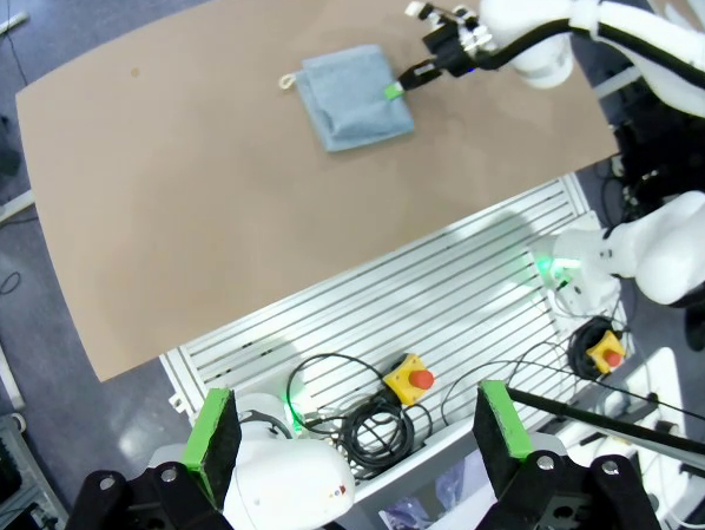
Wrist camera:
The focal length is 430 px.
what depth is the point at (279,396) at
Give it in meters. Leave out the unit.
0.817
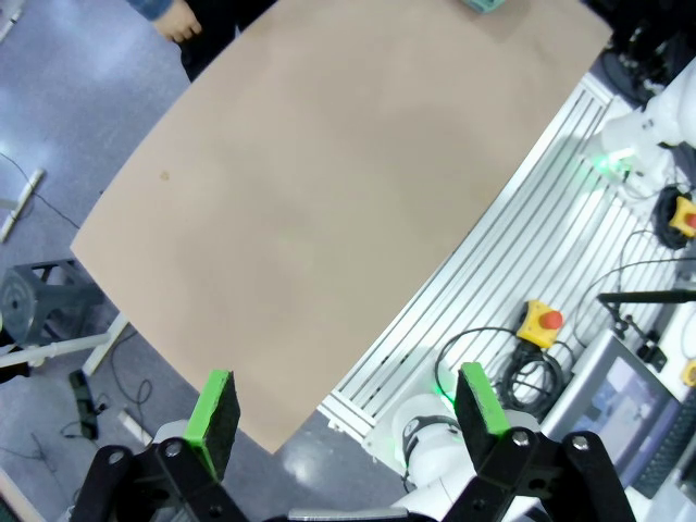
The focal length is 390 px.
what depth is the point at (655,330) at
Give it in meters. Leave out the unit.
0.763
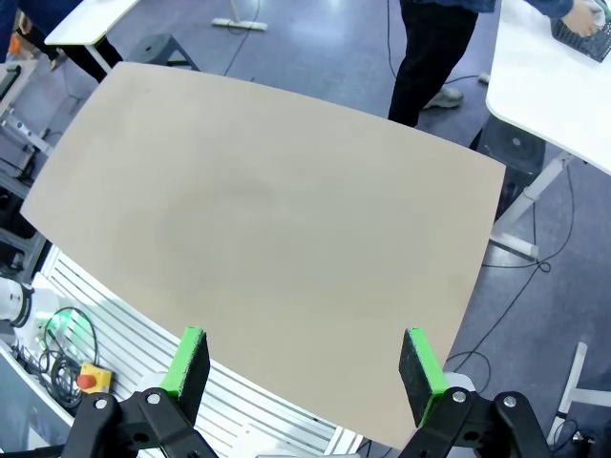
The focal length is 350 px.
what depth is the point at (132,340) at
Give it in meters. Leave out the unit.
0.775
